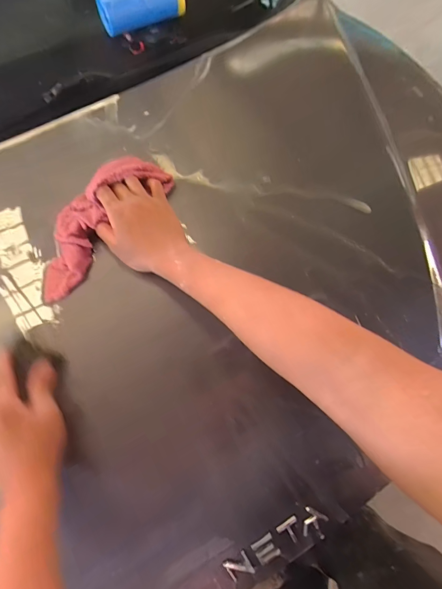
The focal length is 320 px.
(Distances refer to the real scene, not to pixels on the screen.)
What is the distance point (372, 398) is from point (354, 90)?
630 mm

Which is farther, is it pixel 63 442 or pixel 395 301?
pixel 395 301

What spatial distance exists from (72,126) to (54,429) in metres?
0.495

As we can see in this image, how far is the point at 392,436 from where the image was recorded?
0.792ft

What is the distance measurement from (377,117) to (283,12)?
0.430 meters

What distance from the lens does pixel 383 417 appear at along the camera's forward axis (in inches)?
9.76

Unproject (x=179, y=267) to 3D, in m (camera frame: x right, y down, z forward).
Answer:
(-0.051, -0.034, 0.396)

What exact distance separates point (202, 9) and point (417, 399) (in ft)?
3.425

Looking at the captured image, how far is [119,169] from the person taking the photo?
45.1 centimetres

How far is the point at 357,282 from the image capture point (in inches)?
18.56

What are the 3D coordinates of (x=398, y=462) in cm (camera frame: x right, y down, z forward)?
(13.2, 12.5, 23.9)

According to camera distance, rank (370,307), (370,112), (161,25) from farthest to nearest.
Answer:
(161,25)
(370,112)
(370,307)

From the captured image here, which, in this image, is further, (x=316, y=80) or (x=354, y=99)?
(x=316, y=80)

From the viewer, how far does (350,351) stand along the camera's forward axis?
272 mm

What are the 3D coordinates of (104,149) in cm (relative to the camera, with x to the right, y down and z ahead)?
(-20.6, -25.7, 56.5)

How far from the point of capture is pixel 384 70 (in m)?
0.844

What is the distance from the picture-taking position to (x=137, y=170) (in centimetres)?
46.1

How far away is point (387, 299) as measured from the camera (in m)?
0.473

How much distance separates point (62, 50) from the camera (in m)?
0.683

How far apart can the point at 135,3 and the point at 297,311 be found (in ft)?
2.310

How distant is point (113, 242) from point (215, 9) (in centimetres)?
79.7

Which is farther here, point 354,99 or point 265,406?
point 354,99

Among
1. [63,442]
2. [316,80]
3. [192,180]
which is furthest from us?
[316,80]
